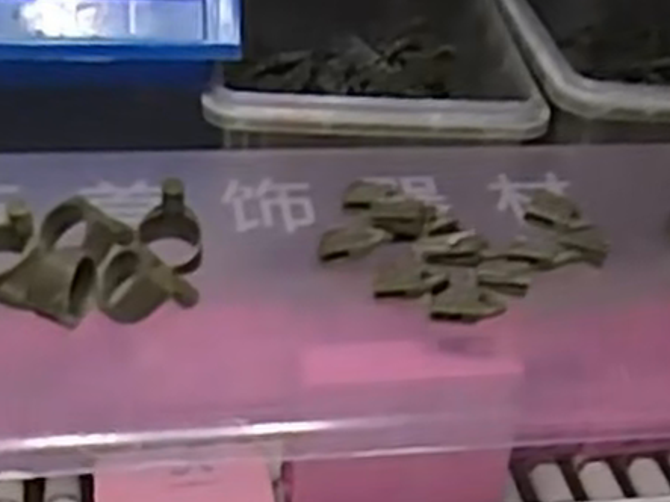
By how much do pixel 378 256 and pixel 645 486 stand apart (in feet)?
0.586

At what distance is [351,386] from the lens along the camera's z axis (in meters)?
0.439

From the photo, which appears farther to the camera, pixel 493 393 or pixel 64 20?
pixel 64 20

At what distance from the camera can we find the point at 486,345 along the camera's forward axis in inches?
17.70

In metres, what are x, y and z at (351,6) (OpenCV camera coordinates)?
(0.010, -0.144, 0.696)

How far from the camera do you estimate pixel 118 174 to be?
50.0cm

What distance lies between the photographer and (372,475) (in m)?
0.459

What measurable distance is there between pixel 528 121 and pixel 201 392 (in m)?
0.195

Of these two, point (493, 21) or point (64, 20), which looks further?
point (493, 21)

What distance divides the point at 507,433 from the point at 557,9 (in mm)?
348

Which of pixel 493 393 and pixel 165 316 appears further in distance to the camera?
pixel 165 316

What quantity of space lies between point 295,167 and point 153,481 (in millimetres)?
147

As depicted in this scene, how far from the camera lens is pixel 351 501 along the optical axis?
0.462 m

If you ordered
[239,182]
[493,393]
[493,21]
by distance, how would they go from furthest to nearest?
[493,21] > [239,182] > [493,393]

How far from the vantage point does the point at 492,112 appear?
538mm

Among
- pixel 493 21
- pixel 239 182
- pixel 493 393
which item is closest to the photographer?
pixel 493 393

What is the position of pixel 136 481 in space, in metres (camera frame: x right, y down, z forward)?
(-0.080, 0.094, 0.466)

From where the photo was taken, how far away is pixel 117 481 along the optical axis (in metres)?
0.464

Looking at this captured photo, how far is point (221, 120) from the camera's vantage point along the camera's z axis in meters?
0.522

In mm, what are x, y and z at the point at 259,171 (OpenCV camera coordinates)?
(-32, -34, 499)

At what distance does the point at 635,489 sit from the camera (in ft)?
1.702

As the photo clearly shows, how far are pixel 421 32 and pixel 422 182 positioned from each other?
19.2 cm

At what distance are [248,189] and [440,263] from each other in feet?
0.307
